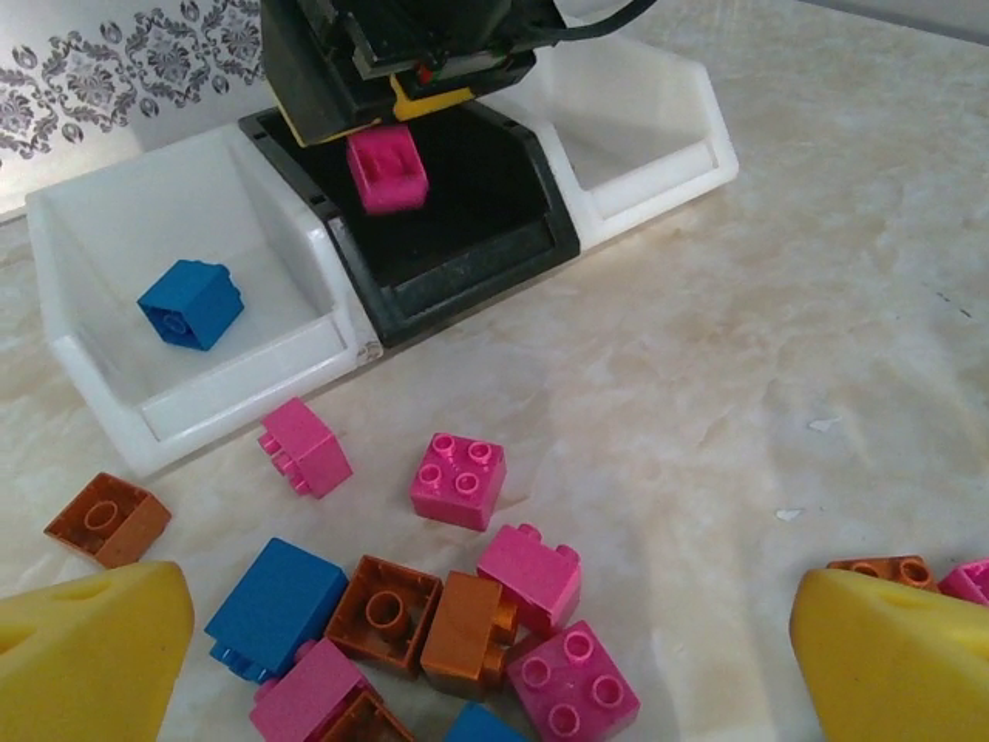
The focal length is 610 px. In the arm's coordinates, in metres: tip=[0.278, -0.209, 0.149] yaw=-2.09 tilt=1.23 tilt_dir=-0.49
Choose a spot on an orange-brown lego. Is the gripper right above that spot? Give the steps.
Orange-brown lego: at (115, 518)
Going straight down, the gripper lands: below the image
Gap right in the image ≈ -0.164 m
Gap up in the image ≈ 0.091 m
Image right, in the arm's axes = (cos(yaw), sin(yaw)) = (cos(-2.09), sin(-2.09)) = (-0.496, -0.868)
Image up, in the arm's axes = (-sin(yaw), cos(yaw)) = (0.868, -0.496)
Move = gap right · image right + gap up · image up = -0.164 · (-0.496, -0.868) + 0.091 · (0.868, -0.496) = (0.160, 0.097) m
Goal = tip + move = (0.278, -0.209) + (0.160, 0.097) = (0.438, -0.112) m
Distance to move = √(0.160² + 0.097²) = 0.187 m
Lined up (within 0.02 m)? 0.187 ≥ 0.02, so no
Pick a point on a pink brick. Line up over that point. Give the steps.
Pink brick: at (303, 449)
Going straight down, the gripper lands: below the image
Gap right in the image ≈ -0.084 m
Gap up in the image ≈ 0.113 m
Image right, in the arm's axes = (cos(yaw), sin(yaw)) = (cos(-2.09), sin(-2.09)) = (-0.496, -0.868)
Image up, in the arm's axes = (-sin(yaw), cos(yaw)) = (0.868, -0.496)
Move = gap right · image right + gap up · image up = -0.084 · (-0.496, -0.868) + 0.113 · (0.868, -0.496) = (0.140, 0.017) m
Goal = tip + move = (0.278, -0.209) + (0.140, 0.017) = (0.418, -0.192) m
Distance to move = √(0.140² + 0.017²) = 0.141 m
Lined up to begin with (within 0.02 m)? 0.141 ≥ 0.02, so no
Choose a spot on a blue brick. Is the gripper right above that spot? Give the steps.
Blue brick: at (280, 606)
Going straight down, the gripper lands: below the image
Gap right in the image ≈ -0.079 m
Gap up in the image ≈ 0.047 m
Image right, in the arm's axes = (cos(yaw), sin(yaw)) = (cos(-2.09), sin(-2.09)) = (-0.496, -0.868)
Image up, in the arm's axes = (-sin(yaw), cos(yaw)) = (0.868, -0.496)
Move = gap right · image right + gap up · image up = -0.079 · (-0.496, -0.868) + 0.047 · (0.868, -0.496) = (0.080, 0.045) m
Goal = tip + move = (0.278, -0.209) + (0.080, 0.045) = (0.358, -0.164) m
Distance to move = √(0.080² + 0.045²) = 0.092 m
Lined up (within 0.02 m)? 0.092 ≥ 0.02, so no
